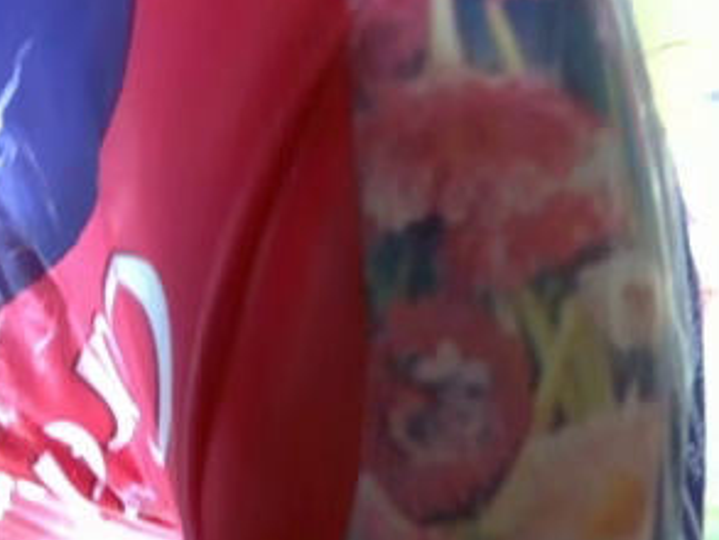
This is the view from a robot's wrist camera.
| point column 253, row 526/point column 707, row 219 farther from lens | point column 707, row 219 |
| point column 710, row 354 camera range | 12.7 cm |
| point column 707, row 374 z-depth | 12.9 cm |
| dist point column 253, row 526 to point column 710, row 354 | 8.9 cm |
